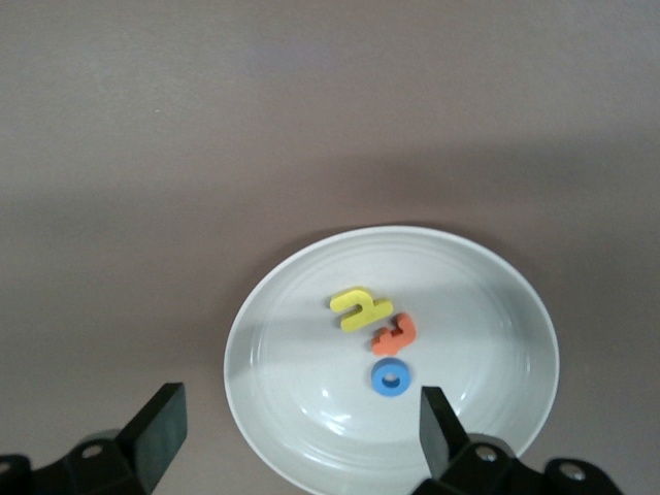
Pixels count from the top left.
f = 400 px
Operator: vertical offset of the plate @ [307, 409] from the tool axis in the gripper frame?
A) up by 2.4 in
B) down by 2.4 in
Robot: B) down by 2.4 in
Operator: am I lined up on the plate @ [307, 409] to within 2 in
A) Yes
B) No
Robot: B) No
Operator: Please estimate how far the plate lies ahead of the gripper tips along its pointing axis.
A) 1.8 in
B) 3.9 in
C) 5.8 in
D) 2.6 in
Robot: B) 3.9 in
